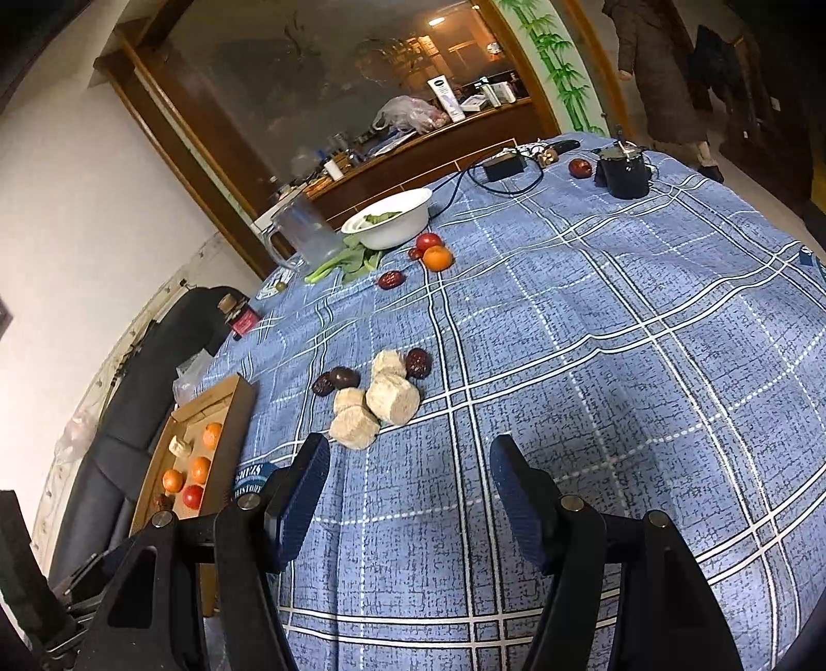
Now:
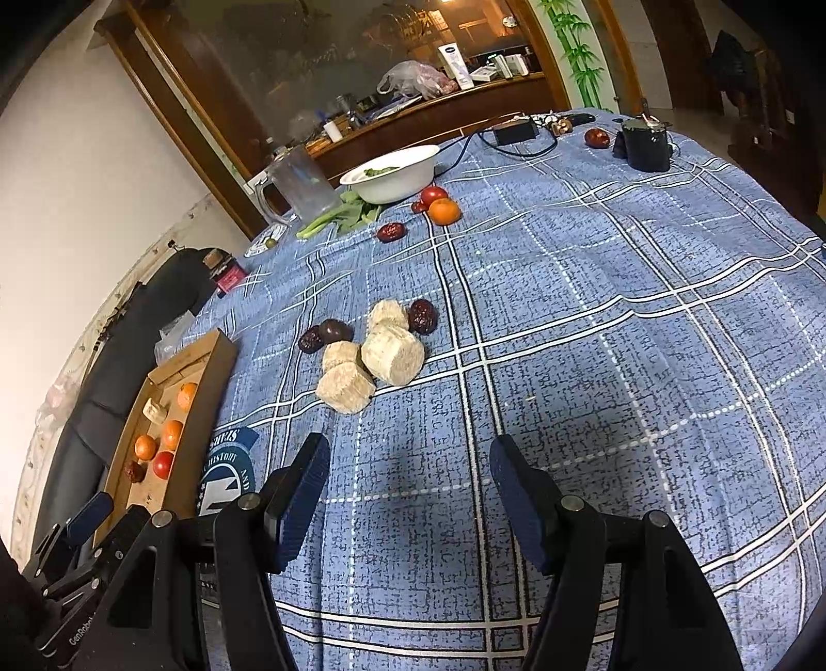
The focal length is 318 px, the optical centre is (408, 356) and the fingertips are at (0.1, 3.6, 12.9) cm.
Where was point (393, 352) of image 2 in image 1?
[392, 398]
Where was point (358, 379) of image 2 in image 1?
[364, 421]
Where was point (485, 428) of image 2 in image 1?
[469, 459]
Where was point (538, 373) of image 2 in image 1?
[515, 410]
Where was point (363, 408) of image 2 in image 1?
[370, 445]
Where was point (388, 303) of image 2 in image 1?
[388, 353]
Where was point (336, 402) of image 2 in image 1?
[347, 441]
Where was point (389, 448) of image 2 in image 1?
[392, 477]
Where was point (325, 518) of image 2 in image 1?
[340, 537]
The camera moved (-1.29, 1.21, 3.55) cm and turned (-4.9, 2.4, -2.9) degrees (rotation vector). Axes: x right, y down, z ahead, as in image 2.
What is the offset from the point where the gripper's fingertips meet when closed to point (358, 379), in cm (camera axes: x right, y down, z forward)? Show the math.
Match in image 1: (364, 421)
Lens distortion: too large to triangulate
Estimated depth ~ 19.9 cm
Right of the camera = (x - centre x) * depth / focal length = (358 - 408) * 19.9 / 318 = -3.1 cm
Down from the camera = (y - centre y) * depth / focal length = (379 - 356) * 19.9 / 318 = 1.4 cm
Offset = (right, down, depth) - fingertips = (-3.1, 1.4, 19.9) - (0.1, 3.6, 12.9) = (-3.2, -2.2, 7.0) cm
Would closing now pinch that exact spot? no
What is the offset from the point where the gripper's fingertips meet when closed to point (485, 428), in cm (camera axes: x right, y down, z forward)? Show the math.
Match in image 1: (469, 459)
Lens distortion: small
Without the rotation = (469, 459) rotated by (4.9, -2.4, 2.9) degrees = (450, 432)
Parallax in x = 450 - 485 = -35 px
Pixels from centre = 450 - 408 = 42 px
Depth = (focal length * move right - pixels from centre * move ahead) / parallax = (318 * (-1.29) - 42 * 3.55) / (-35) = (-410.22 - 149.1) / (-35) = -559.32 / (-35) = 16.0 cm
Right of the camera ~ 4.1 cm
Down from the camera ~ 3.8 cm
Offset = (right, down, depth) - fingertips = (4.1, 3.8, 16.0) - (0.1, 3.6, 12.9) = (4.0, 0.2, 3.1) cm
Would closing now pinch that exact spot? no
